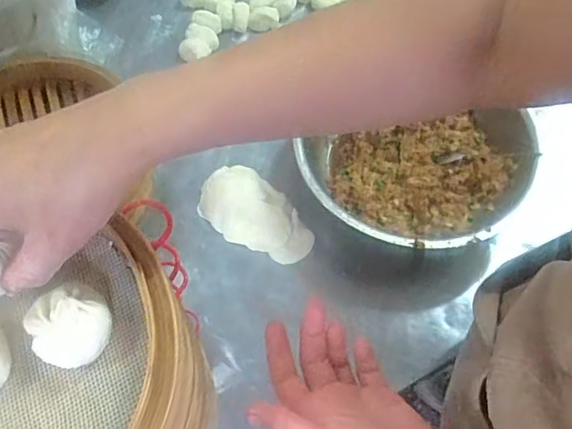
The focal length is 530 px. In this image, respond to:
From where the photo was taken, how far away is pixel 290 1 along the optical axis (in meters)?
0.811

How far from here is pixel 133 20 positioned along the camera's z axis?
78.1 cm

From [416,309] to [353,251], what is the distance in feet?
0.328

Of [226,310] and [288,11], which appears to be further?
[288,11]

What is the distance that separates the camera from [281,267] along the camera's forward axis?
626 mm

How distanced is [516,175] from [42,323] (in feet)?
1.785

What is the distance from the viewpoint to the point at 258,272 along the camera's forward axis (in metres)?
0.621

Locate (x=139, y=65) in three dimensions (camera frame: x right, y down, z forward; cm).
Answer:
(-22.0, -22.5, 78.2)

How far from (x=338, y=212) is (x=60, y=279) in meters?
0.327

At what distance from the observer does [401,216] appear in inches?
24.97

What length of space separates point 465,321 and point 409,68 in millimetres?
403

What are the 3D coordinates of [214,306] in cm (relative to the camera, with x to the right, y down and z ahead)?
(-8.1, 10.5, 59.7)

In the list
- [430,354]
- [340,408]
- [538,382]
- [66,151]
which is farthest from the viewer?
[430,354]

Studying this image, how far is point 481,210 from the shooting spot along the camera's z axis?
0.644 meters

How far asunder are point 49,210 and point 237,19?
24.62 inches

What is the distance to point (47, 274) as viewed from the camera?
10.49 inches

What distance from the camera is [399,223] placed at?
2.080ft

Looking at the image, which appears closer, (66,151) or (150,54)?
(66,151)

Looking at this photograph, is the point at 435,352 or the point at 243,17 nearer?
the point at 435,352

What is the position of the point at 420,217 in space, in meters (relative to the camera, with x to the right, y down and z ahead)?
(0.158, 0.004, 0.633)

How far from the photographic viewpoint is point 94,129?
9.31 inches

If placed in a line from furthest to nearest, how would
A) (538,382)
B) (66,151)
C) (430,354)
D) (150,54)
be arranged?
(150,54)
(430,354)
(538,382)
(66,151)
